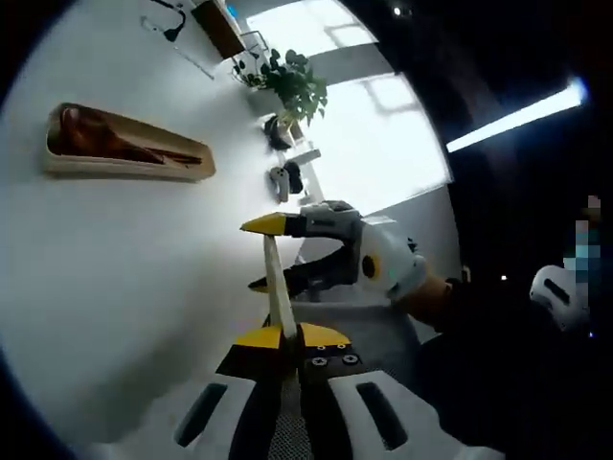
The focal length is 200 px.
Could you estimate how far the lid @ column 277, row 287 is from the camera in feet? about 0.5 ft
Between point column 405, row 132 and point column 162, row 202, which is further from where the shot was taken? point column 405, row 132
The lid @ column 277, row 287 is how far from point column 162, row 202 in feet? about 0.5 ft
Find which of point column 428, row 119 and point column 343, row 222 lies farther from the camera. point column 428, row 119
How far apart are point column 343, row 222 and point column 379, row 201 in real space, point to point in feet? about 8.4 ft
